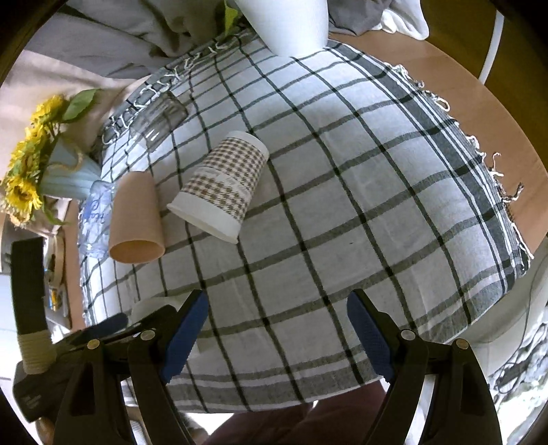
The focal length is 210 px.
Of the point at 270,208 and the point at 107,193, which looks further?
the point at 107,193

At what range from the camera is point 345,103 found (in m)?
0.206

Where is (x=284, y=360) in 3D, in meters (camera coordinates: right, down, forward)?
(0.007, 0.114, 0.169)

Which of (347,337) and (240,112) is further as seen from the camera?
(240,112)

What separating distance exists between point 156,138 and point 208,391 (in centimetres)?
37.7

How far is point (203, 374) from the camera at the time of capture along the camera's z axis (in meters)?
0.188

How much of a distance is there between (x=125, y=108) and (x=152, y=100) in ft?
0.257

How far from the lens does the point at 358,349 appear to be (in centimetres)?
15.3

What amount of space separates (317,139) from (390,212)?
10.8cm

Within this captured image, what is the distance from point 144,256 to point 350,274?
244 millimetres

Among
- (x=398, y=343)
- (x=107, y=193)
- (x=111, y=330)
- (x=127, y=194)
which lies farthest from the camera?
(x=107, y=193)

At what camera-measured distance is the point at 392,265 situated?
160 millimetres

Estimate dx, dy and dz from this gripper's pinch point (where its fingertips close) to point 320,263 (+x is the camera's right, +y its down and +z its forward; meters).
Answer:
(0.037, -0.012, 0.051)

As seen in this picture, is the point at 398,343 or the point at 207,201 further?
the point at 207,201

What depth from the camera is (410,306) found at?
0.146 m

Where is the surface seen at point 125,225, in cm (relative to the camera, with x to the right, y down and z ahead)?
(-16.3, -1.0, 18.6)

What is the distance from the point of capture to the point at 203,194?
155 millimetres

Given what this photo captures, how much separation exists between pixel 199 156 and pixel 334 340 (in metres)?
0.265

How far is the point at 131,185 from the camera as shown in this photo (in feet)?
0.691

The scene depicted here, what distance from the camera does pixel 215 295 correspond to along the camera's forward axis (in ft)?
0.666

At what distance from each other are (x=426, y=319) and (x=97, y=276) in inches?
19.26

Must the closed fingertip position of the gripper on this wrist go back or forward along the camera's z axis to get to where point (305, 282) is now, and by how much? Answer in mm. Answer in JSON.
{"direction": "forward", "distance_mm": 51}

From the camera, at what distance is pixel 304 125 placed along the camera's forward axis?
21.6 centimetres

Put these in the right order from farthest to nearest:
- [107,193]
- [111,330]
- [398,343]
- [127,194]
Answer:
[107,193], [127,194], [111,330], [398,343]

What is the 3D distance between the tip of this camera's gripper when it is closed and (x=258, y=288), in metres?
0.066

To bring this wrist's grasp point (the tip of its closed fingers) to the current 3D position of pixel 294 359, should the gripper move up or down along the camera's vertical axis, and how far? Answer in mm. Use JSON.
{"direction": "down", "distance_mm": 76}

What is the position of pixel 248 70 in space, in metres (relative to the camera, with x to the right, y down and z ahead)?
(-0.048, -0.279, 0.274)
